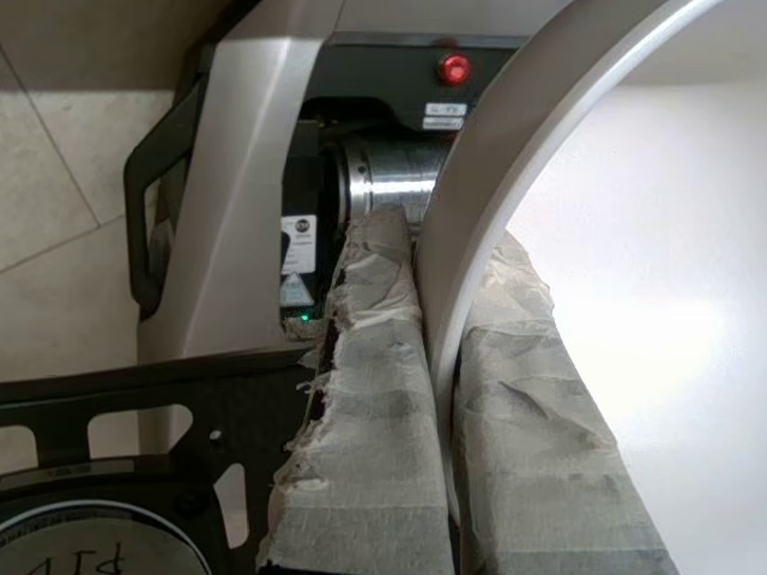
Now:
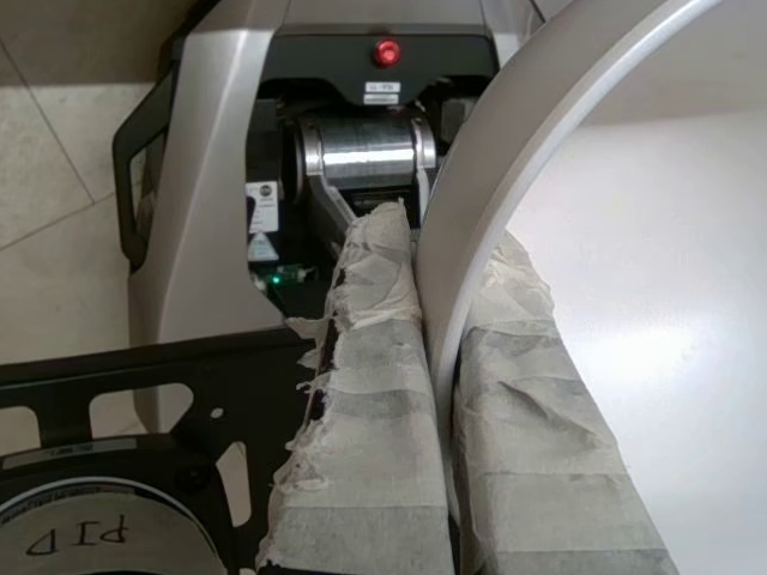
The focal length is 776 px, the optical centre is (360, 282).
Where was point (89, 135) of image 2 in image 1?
[96, 150]
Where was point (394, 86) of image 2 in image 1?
[460, 109]
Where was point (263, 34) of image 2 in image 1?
[309, 43]
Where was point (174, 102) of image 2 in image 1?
[200, 119]
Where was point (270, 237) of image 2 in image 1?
[305, 279]
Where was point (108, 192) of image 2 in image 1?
[116, 214]
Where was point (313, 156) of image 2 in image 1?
[358, 185]
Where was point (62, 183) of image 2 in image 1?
[64, 203]
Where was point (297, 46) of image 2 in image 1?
[349, 58]
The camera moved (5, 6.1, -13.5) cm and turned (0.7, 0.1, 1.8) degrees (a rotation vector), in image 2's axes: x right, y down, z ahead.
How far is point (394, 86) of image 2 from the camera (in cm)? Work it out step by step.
Same point in image 1: (460, 109)
Lens distortion: small
With the camera's turn undone = (460, 109) rotated by (-0.7, -0.1, -1.8) degrees = (453, 116)
Shift in x = 453 − 394 = 59 px
Pixels from centre = 453 − 360 = 93 px
Depth = (focal length × move right − pixels from centre × move ahead) / shift = (776 × 5 − 93 × (-13.5)) / 59 = (3880 − (-1255.5)) / 59 = 5135.5 / 59 = 87.0 cm
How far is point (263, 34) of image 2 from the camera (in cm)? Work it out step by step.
Same point in image 1: (309, 43)
Lens distortion: small
With the camera's turn undone = (309, 43) rotated by (-0.7, -0.1, -1.8) degrees = (301, 55)
Shift in x = 301 − 263 = 38 px
Pixels from centre = 301 − 360 = -59 px
Depth = (focal length × move right − pixels from centre × move ahead) / shift = (776 × 5 − (-59) × (-13.5)) / 38 = (3880 − 796.5) / 38 = 3083.5 / 38 = 81.1 cm
